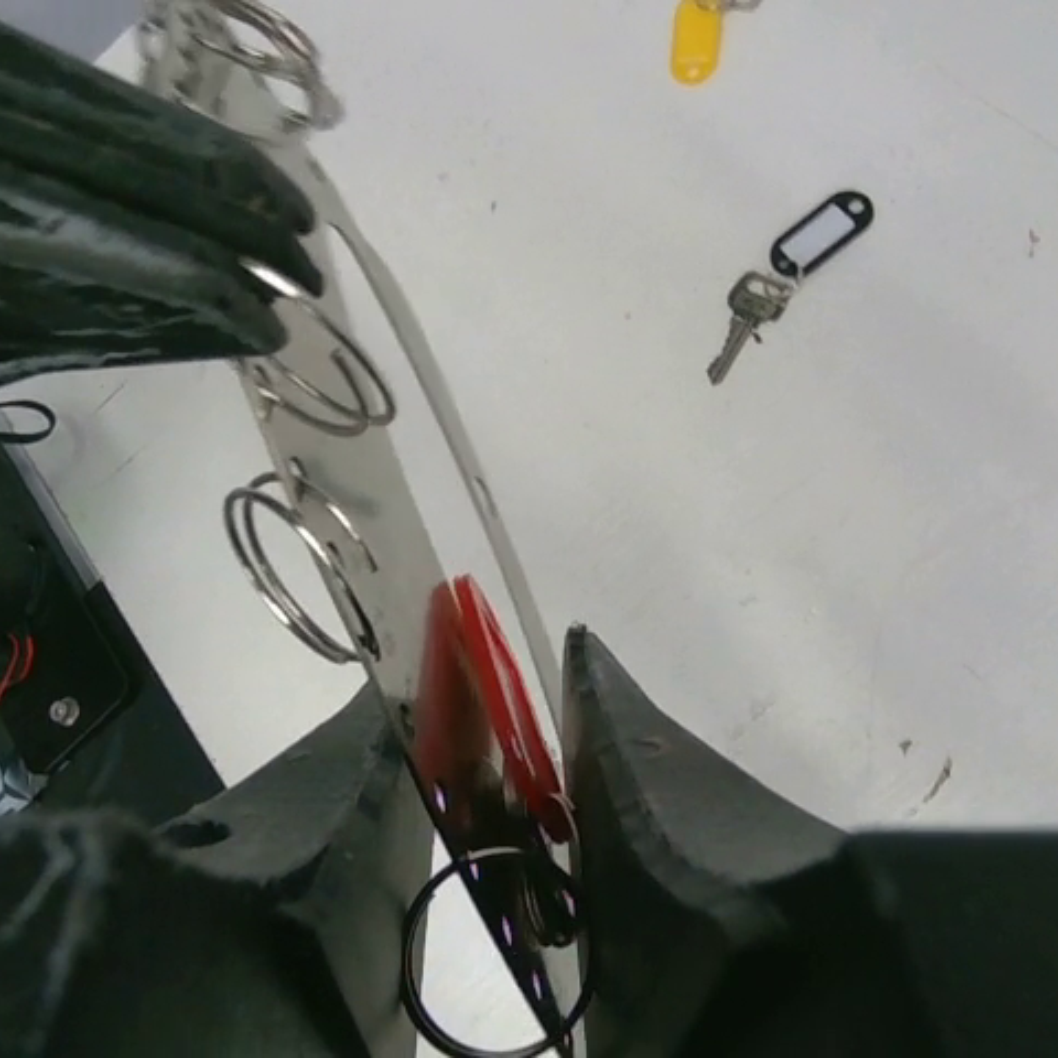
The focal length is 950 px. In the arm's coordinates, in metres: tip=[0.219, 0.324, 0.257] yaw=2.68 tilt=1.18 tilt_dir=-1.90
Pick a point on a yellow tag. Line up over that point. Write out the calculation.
Yellow tag: at (686, 76)
Spot straight below the gripper: (710, 742)
Error right in the image ≈ 0.010 m (measured in the arm's xy plane; from this camera angle, the point appears left of the landing spot)
Error up in the image ≈ 0.309 m
Image right, in the arm's axes = (cos(yaw), sin(yaw)) = (cos(2.68), sin(2.68)) = (-0.895, 0.445)
Image up, in the arm's axes = (-sin(yaw), cos(yaw)) = (-0.445, -0.895)
Move = error right · image right + error up · image up = 0.010 · (-0.895, 0.445) + 0.309 · (-0.445, -0.895) = (-0.146, -0.272) m
Goal = tip + move = (0.219, 0.324) + (-0.146, -0.272) = (0.073, 0.052) m
Distance to move = √((-0.146)² + (-0.272)²) = 0.309 m
Lined up before the move (within 0.02 m)? 0.309 ≥ 0.02, so no
